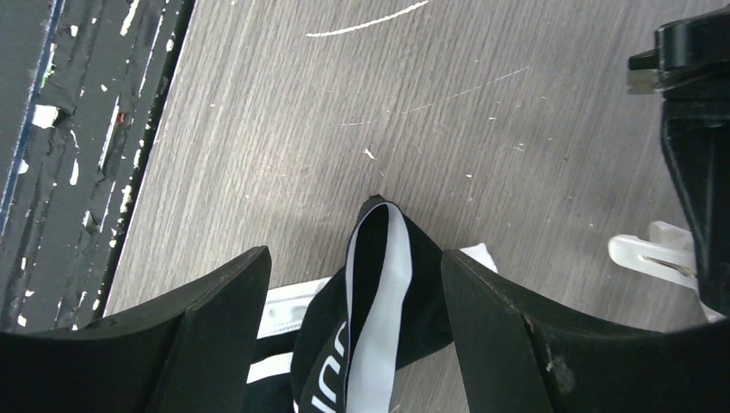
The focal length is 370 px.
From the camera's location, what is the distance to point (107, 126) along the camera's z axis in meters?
0.200

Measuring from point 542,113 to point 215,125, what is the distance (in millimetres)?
183

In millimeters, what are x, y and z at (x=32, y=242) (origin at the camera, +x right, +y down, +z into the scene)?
(-181, 17, 203)

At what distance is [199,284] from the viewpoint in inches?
4.03

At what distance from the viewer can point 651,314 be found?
0.220 metres

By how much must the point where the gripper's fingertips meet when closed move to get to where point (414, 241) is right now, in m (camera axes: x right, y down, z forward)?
(0.032, -0.002, 0.051)

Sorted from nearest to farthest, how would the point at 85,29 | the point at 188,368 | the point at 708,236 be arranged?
the point at 188,368
the point at 708,236
the point at 85,29

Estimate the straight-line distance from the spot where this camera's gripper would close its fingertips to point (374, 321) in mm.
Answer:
43

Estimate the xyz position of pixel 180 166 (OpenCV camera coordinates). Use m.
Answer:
(-0.099, -0.025, 0.204)

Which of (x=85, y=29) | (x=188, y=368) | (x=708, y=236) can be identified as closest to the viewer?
(x=188, y=368)

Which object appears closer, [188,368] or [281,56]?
[188,368]

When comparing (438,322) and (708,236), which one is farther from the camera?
(438,322)

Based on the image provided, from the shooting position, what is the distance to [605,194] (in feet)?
0.702

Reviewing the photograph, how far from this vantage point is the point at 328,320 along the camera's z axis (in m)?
0.192

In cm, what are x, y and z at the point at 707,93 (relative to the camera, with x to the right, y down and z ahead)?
(9.4, -3.2, 10.0)

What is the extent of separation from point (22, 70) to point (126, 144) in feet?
0.207

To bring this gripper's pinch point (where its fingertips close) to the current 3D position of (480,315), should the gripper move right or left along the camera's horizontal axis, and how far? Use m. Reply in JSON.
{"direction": "right", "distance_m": 0.036}

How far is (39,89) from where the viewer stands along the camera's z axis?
0.196m

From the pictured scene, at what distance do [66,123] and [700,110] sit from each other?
0.893 feet

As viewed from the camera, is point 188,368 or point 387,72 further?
point 387,72

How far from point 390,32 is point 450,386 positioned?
206 mm

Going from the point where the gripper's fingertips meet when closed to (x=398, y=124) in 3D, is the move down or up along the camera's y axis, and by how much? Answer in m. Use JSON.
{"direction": "up", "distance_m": 0.066}

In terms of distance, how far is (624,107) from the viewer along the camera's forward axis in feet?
0.691

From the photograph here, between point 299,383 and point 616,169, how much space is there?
211 millimetres

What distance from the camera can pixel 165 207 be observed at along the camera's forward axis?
8.07 inches

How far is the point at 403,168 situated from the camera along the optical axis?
0.684 feet

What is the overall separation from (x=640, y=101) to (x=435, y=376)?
0.198 m
